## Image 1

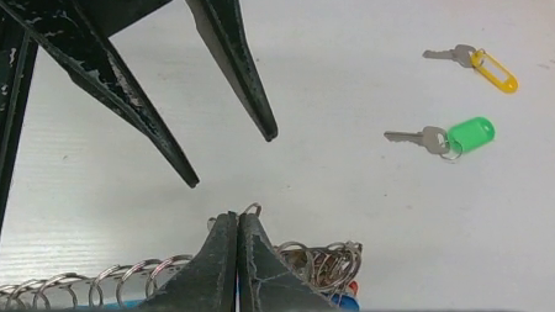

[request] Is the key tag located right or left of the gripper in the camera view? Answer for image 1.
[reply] Right
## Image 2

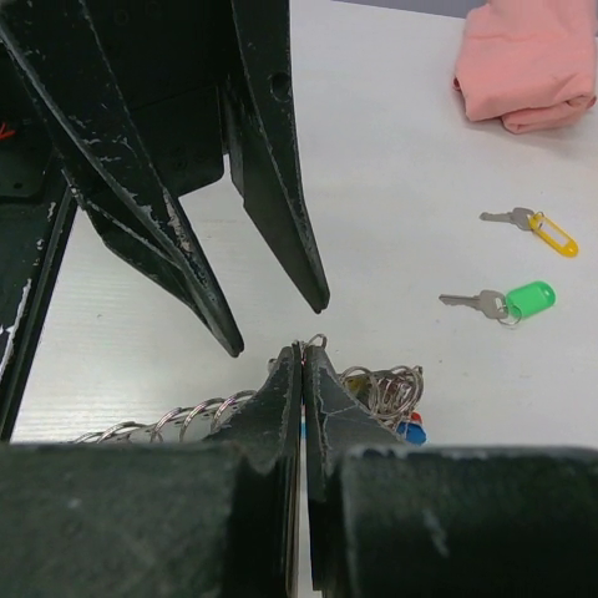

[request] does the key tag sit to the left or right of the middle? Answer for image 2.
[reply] Right
